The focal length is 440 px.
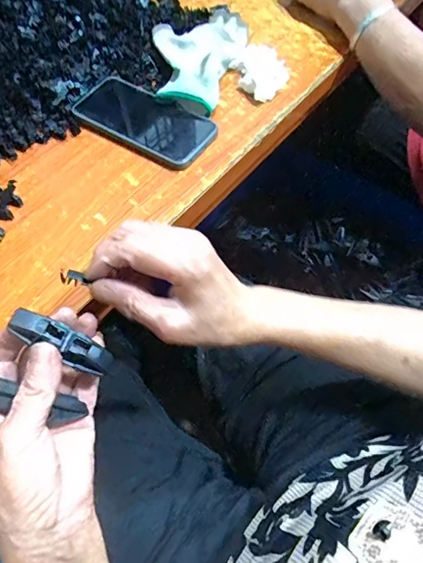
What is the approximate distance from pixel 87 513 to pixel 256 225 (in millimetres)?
722

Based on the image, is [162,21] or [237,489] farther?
[162,21]

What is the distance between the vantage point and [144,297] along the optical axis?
300 millimetres

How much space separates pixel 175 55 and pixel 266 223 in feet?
1.455

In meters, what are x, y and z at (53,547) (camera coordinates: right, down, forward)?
(-0.095, 0.160, 0.263)

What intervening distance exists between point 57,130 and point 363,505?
1.568 feet

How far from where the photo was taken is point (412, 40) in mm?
500

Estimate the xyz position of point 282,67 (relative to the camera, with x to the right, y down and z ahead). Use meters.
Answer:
(0.089, -0.269, 0.550)

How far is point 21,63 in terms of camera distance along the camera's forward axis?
0.533 metres

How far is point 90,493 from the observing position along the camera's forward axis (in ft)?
0.951

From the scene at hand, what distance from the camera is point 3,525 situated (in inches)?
9.97

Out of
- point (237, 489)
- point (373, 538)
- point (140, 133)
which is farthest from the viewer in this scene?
point (140, 133)

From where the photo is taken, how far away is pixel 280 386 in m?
0.454

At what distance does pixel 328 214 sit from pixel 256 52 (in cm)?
40.7

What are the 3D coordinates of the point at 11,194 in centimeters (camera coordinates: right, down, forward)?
(-20.8, -9.1, 45.5)

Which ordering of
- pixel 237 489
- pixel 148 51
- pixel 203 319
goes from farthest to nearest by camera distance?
pixel 148 51
pixel 237 489
pixel 203 319

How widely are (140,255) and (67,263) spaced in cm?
16.5

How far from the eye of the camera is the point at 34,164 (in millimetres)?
488

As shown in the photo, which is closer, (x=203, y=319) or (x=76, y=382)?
(x=203, y=319)

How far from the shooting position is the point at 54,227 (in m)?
0.442

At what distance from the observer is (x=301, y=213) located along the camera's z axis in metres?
0.897

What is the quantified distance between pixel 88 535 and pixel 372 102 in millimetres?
695

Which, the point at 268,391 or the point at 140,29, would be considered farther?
the point at 140,29
